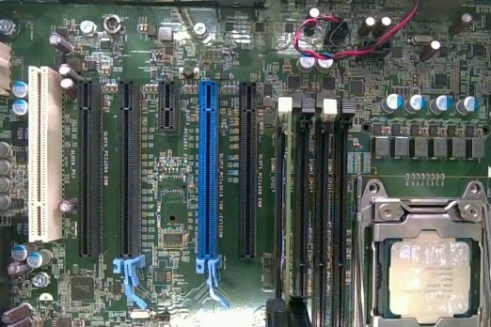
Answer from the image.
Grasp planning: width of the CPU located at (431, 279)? around 1.7 inches
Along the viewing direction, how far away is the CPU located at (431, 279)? around 7.6 inches
